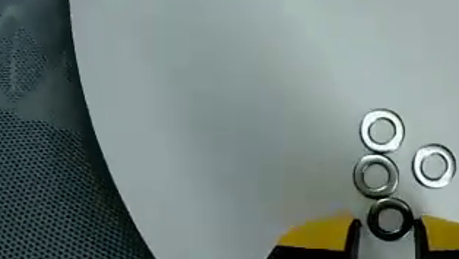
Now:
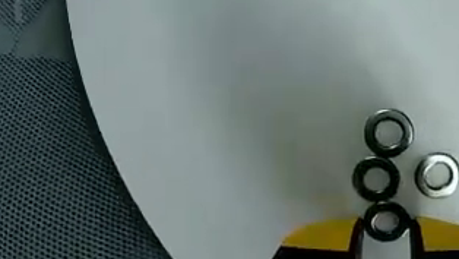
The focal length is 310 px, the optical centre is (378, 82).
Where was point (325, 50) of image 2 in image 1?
[317, 66]
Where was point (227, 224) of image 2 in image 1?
[233, 243]
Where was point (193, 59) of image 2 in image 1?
[200, 86]
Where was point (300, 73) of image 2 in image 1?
[297, 88]
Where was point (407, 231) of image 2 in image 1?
[411, 230]
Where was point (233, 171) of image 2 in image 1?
[238, 187]
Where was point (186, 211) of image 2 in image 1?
[191, 234]
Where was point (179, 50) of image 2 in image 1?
[186, 80]
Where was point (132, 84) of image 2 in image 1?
[141, 115]
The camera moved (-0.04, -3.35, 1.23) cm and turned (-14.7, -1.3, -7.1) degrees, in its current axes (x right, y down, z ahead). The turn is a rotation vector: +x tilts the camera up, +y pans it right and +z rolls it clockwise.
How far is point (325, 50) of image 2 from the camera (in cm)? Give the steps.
In image 1: (317, 66)
Lens distortion: small
With the camera's turn undone = (317, 66) rotated by (14.7, 1.3, 7.1) degrees = (329, -24)
Parallax in y = -24 - 50 = -74 px
Pixels from centre = -24 - 82 = -106 px
Depth = (focal length * move down - pixels from centre * move ahead) / parallax = (310 * (-3.35) - (-106) * 1.23) / (-74) = (-1038.5 - (-130.38)) / (-74) = -908.12 / (-74) = 12.3 cm
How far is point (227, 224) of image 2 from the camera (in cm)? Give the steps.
In image 1: (233, 243)
Lens distortion: too large to triangulate
Depth by eye ~ 12.2 cm
